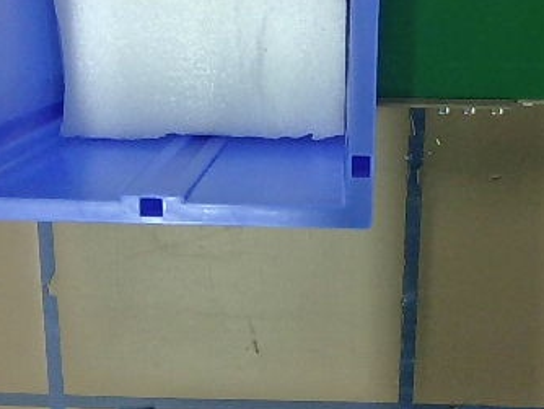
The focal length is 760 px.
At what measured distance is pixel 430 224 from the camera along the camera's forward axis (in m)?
0.483

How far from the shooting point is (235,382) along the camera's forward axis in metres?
0.528

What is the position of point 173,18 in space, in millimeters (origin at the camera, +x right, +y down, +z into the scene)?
(-56, -106, 428)

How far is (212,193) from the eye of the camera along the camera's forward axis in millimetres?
361

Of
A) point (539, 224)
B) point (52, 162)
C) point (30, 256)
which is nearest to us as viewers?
point (52, 162)

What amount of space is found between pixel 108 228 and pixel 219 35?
0.510 feet

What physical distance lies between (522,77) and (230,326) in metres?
0.254

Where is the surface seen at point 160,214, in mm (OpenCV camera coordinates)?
(-50, 4, 348)

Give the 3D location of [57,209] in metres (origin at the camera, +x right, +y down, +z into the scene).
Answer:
(-0.098, 0.002, 0.354)

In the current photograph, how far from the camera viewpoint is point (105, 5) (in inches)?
16.91

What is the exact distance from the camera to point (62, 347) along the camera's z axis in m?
0.532

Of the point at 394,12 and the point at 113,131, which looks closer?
the point at 394,12

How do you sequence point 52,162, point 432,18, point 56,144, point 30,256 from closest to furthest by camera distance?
point 432,18 → point 52,162 → point 56,144 → point 30,256

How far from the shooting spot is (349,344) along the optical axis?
51.3 centimetres

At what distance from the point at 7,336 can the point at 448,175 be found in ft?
1.036

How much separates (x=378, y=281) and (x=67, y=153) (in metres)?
0.211

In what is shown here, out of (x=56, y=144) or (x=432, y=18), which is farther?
(x=56, y=144)

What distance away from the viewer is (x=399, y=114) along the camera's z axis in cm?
46.5

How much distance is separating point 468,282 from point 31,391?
308mm

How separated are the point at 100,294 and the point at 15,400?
103 millimetres

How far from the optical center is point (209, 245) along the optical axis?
19.73 inches

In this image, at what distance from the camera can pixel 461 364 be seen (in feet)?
1.672

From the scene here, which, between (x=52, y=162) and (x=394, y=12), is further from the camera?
(x=52, y=162)
